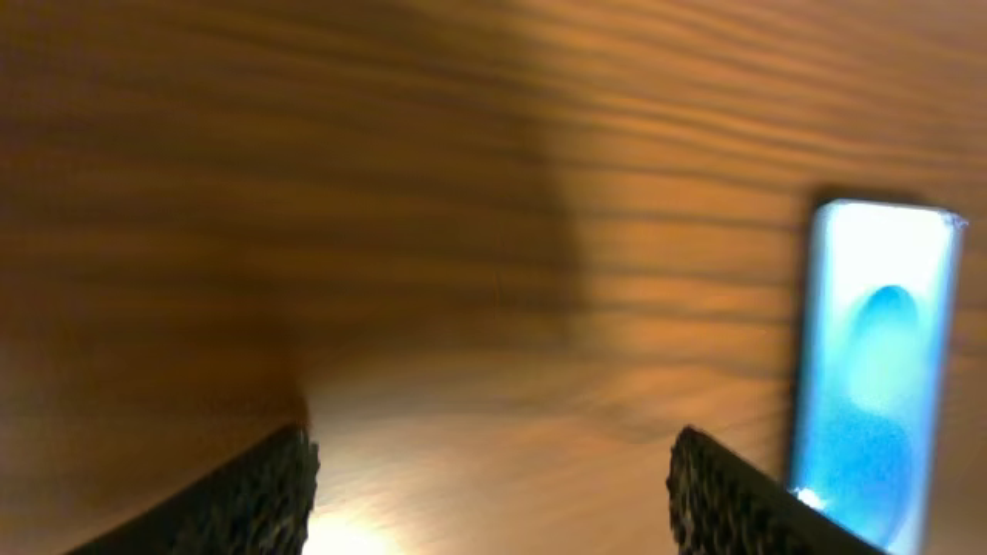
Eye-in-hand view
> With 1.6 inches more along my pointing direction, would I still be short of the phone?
Yes
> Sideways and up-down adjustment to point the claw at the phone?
You'd go 5.3 inches right and 0.2 inches up.
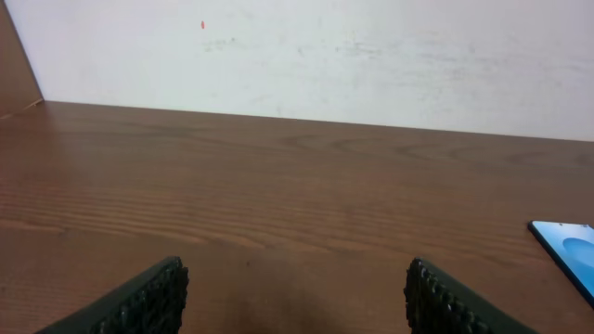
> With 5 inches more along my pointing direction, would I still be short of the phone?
Yes
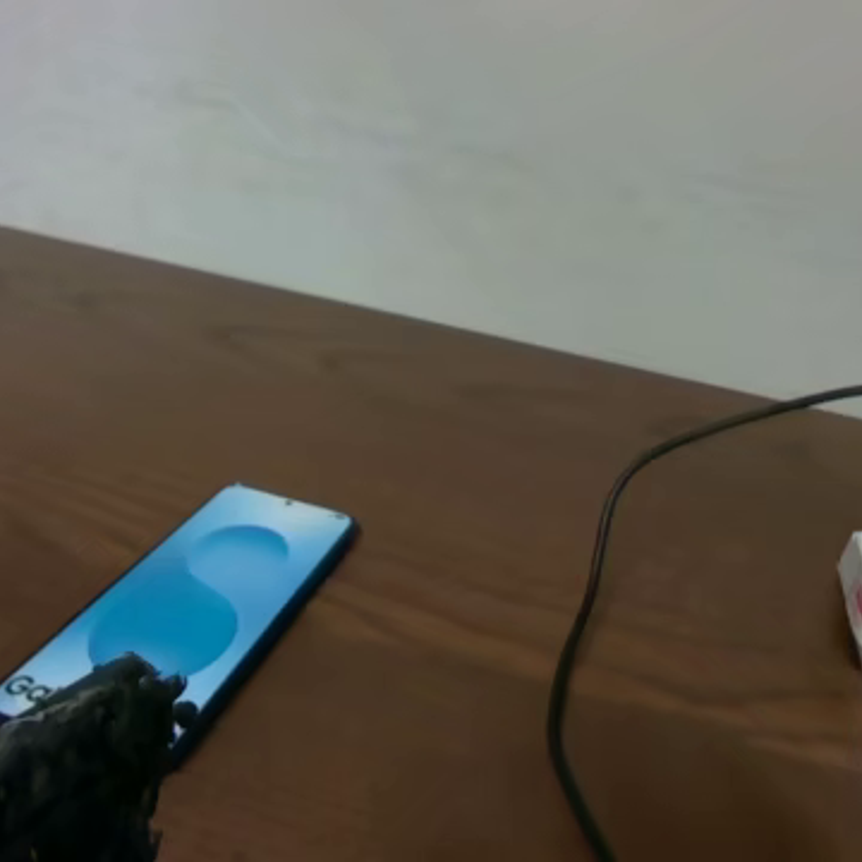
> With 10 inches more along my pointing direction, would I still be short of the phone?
No
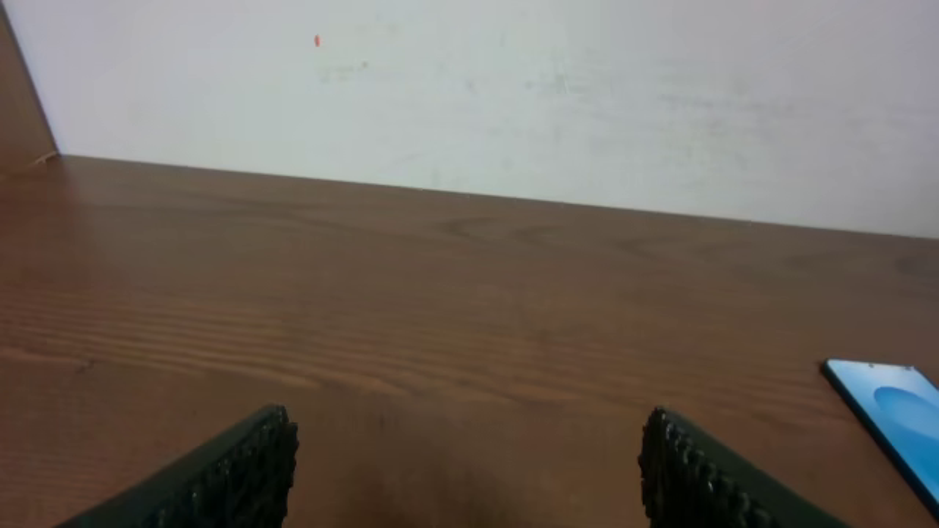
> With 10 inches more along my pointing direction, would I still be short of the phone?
No
